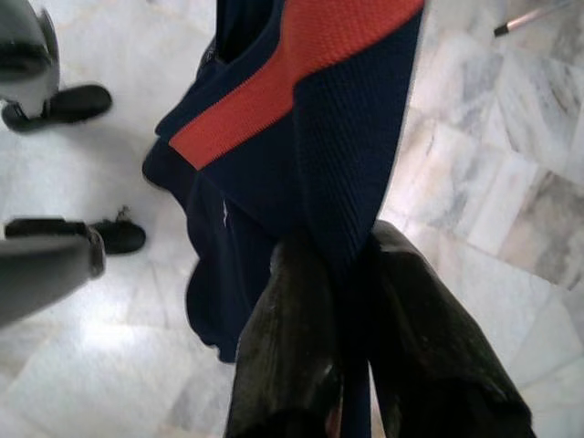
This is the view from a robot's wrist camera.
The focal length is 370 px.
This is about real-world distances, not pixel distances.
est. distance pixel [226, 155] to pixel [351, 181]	6.2 cm.
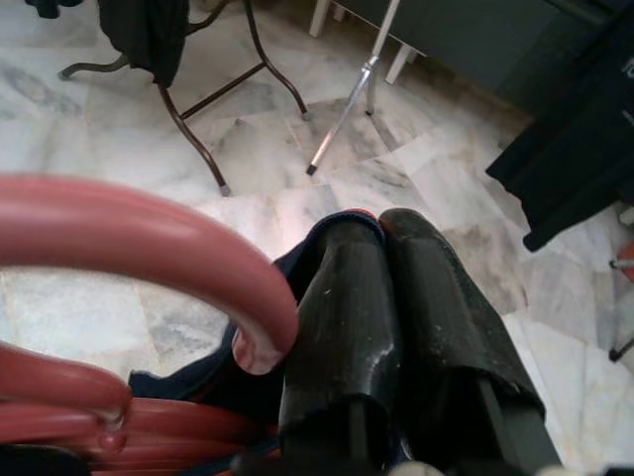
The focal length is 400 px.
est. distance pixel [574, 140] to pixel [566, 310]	51.0 cm.
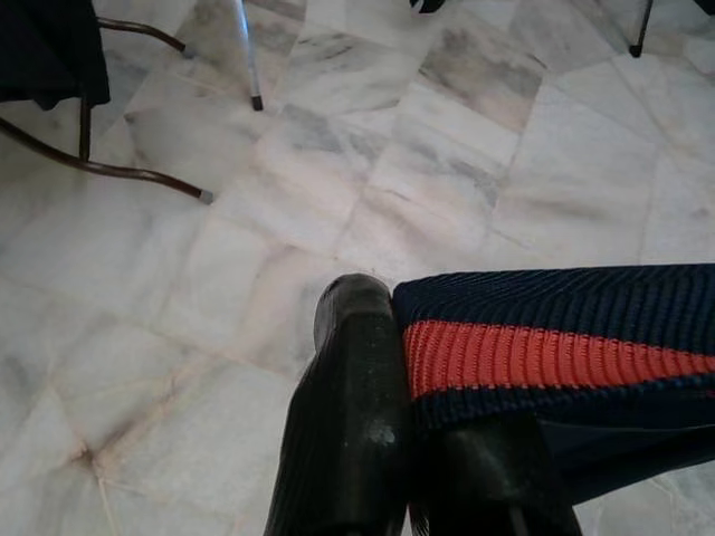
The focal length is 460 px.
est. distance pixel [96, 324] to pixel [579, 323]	86.9 cm.
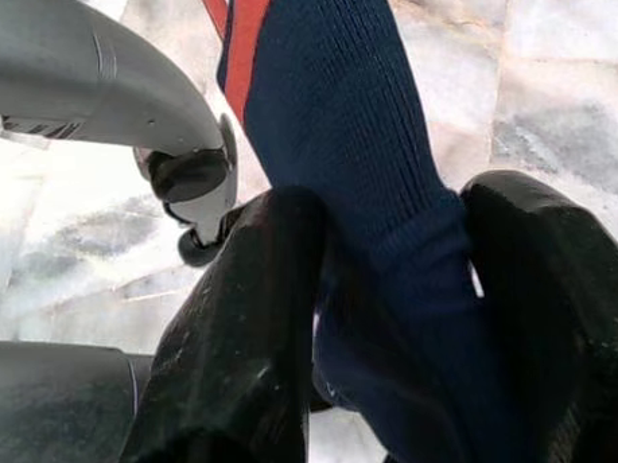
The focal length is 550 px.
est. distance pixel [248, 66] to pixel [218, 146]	42.7 cm.
